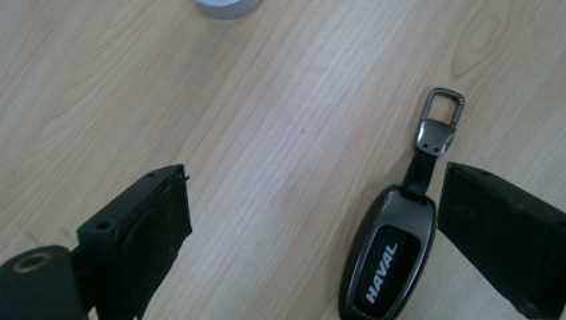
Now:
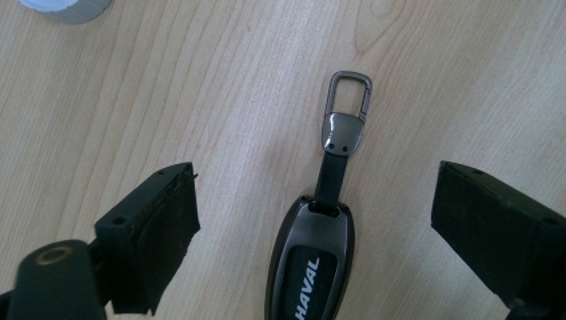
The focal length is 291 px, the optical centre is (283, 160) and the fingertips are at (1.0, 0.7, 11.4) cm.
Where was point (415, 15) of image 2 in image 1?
[506, 54]
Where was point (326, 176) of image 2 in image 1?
[418, 170]
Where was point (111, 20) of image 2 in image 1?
[252, 20]
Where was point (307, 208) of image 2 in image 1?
[398, 193]
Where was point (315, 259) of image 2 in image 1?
[393, 245]
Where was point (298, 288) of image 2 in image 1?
[373, 270]
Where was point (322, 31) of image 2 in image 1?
[426, 55]
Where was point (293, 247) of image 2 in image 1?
[382, 226]
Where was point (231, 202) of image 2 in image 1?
[323, 183]
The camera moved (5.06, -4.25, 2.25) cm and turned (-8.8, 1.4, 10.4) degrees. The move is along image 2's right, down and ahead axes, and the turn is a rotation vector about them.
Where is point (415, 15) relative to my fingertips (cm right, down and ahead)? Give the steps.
Match in image 1: (506, 54)
Lens distortion: small
With the camera's turn undone = (506, 54) rotated by (8.8, -1.4, -10.4) degrees = (484, -39)
Shift in x = 484 - 415 = 69 px
Pixels from centre = 484 - 283 = 201 px
Depth = (focal length * move right - pixels from centre * move ahead) / shift = (291 * 5.06 - 201 * 2.25) / 69 = (1472.46 - 452.25) / 69 = 1020.21 / 69 = 14.8 cm
Right of the camera ≈ 6.8 cm
Down from the camera ≈ -7.5 cm
Offset = (right, down, depth) - fingertips = (6.8, -7.5, 14.8) - (1.0, 0.7, 11.4) = (5.8, -8.2, 3.4) cm
Between the fingers? no
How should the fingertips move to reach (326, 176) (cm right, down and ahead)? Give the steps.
Match in image 1: (418, 170)
Lens distortion: small
With the camera's turn undone = (418, 170) rotated by (8.8, -1.4, -10.4) degrees = (407, 101)
Shift in x = 407 - 326 = 81 px
Pixels from centre = 407 - 283 = 124 px
Depth = (focal length * move right - pixels from centre * move ahead) / shift = (291 * 5.06 - 124 * 2.25) / 81 = (1472.46 - 279) / 81 = 1193.46 / 81 = 14.7 cm
Right of the camera = (x - centre x) * depth / focal length = (326 - 283) * 14.7 / 291 = 2.2 cm
Down from the camera = (y - centre y) * depth / focal length = (176 - 160) * 14.7 / 291 = 0.8 cm
Offset = (right, down, depth) - fingertips = (2.2, 0.8, 14.7) - (1.0, 0.7, 11.4) = (1.2, 0.1, 3.3) cm
Between the fingers? no
